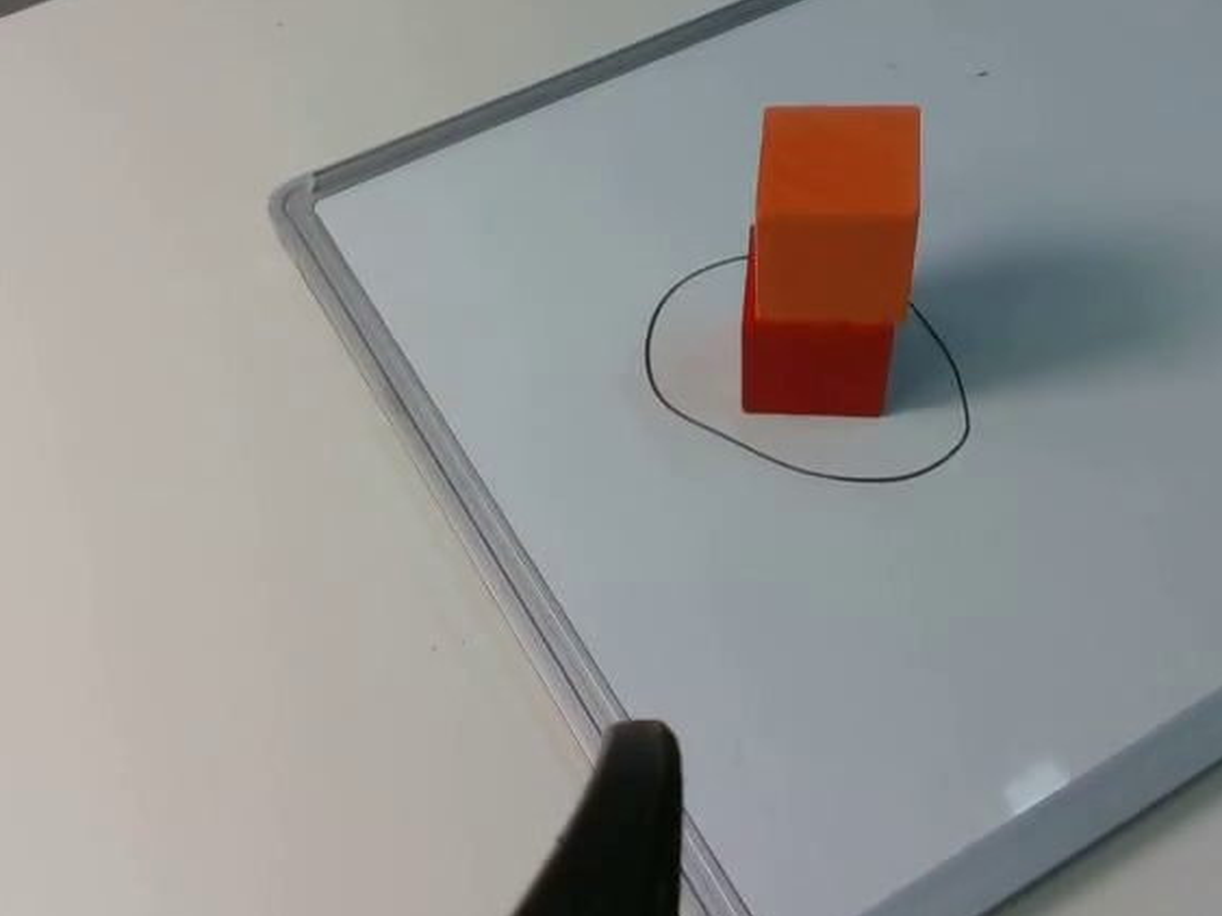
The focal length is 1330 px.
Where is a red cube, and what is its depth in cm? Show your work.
Pixel: (802, 365)
Edge pixels: (743, 323), (892, 327)
Apparent size = √((892 − 743)² + (327 − 323)²) = 149 px
Physical size ≈ 4.9 cm
Distance = focal length × physical size ÷ apparent size = 1330 × 4.9 ÷ 149 = 43.7 cm
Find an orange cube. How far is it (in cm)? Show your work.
Pixel: (841, 168)
Edge pixels: (837, 107), (837, 320)
Apparent size = 320 − 107 = 213 px
Physical size ≈ 6.7 cm
Distance = focal length × physical size ÷ apparent size = 1330 × 6.7 ÷ 213 = 41.8 cm
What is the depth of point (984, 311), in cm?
50.4
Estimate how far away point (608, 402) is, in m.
0.491
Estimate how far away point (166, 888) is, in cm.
39.4
